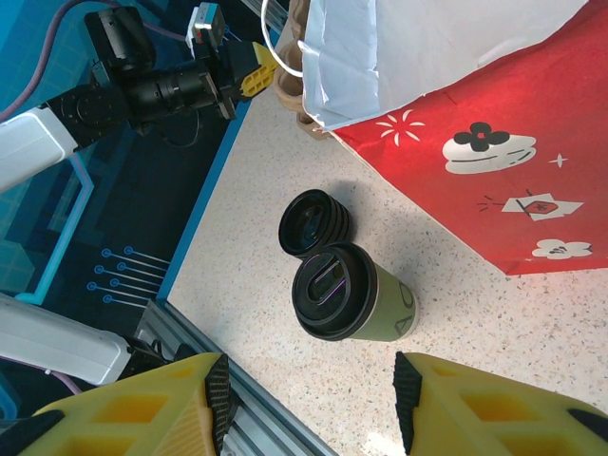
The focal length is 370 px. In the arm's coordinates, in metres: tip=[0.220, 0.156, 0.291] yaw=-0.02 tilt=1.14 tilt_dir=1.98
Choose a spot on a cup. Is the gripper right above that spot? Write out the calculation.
Cup: pixel (347, 294)
Going straight down, the gripper lands at: (564, 413)
Gap right in the picture ≈ -0.104 m
Gap up in the picture ≈ 0.086 m
Picture right, in the arm's axes = (cos(yaw), sin(yaw)) = (cos(-0.02), sin(-0.02)) = (1.000, -0.020)
Picture up, in the arm's axes = (-sin(yaw), cos(yaw)) = (0.020, 1.000)
Move = gap right × picture right + gap up × picture up = -0.104 × (1.000, -0.020) + 0.086 × (0.020, 1.000) = (-0.102, 0.088) m
Target = tip + move = (0.220, 0.156) + (-0.102, 0.088) = (0.118, 0.244) m
Distance to move = √((-0.102)² + 0.088²) = 0.135 m
Lined up (within 0.02 m)? 0.135 ≥ 0.02, so no
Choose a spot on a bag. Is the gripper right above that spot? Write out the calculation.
Bag: pixel (475, 114)
Going straight down, the gripper lands at: (564, 413)
Gap right in the picture ≈ 0.044 m (measured in the arm's xy plane; from this camera angle, the point appears left of the landing spot)
Gap up in the picture ≈ 0.097 m
Picture right, in the arm's axes = (cos(yaw), sin(yaw)) = (cos(-0.02), sin(-0.02)) = (1.000, -0.020)
Picture up, in the arm's axes = (-sin(yaw), cos(yaw)) = (0.020, 1.000)
Move = gap right × picture right + gap up × picture up = 0.044 × (1.000, -0.020) + 0.097 × (0.020, 1.000) = (0.046, 0.096) m
Target = tip + move = (0.220, 0.156) + (0.046, 0.096) = (0.266, 0.252) m
Distance to move = √(0.046² + 0.096²) = 0.106 m
Lined up (within 0.02 m)? 0.106 ≥ 0.02, so no
